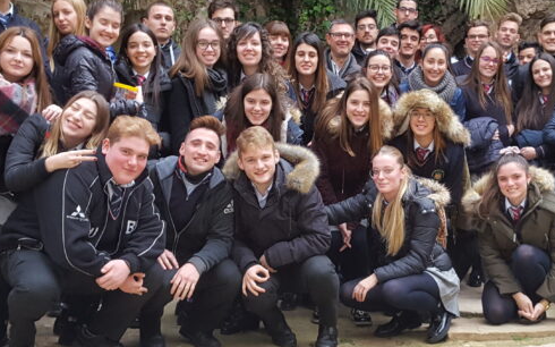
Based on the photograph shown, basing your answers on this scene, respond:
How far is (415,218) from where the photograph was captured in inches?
207

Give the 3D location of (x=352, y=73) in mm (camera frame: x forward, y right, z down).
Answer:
(6596, 533, -708)

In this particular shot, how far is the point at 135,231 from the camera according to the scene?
4712mm

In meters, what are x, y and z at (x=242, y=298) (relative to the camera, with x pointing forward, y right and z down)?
(5.33, -0.19, 0.71)

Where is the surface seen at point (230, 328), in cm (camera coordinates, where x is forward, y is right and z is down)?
(551, -27, 90)

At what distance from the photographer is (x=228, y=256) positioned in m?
5.04

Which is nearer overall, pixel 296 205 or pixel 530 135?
pixel 296 205

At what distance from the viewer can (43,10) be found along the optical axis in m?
10.8

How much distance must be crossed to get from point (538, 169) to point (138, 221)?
2467mm

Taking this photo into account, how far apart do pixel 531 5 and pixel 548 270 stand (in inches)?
297

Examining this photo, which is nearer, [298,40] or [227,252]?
[227,252]

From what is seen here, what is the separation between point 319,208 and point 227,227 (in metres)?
0.53

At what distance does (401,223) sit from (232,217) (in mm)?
943

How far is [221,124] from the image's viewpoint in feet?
16.7

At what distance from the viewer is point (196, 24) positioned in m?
5.78

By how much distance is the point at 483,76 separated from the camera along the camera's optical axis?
21.4 feet

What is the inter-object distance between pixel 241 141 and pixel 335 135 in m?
0.88

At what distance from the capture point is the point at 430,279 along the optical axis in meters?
5.20

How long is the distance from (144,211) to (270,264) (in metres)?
0.79

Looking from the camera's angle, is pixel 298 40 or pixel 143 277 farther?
pixel 298 40

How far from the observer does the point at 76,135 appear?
4.62m
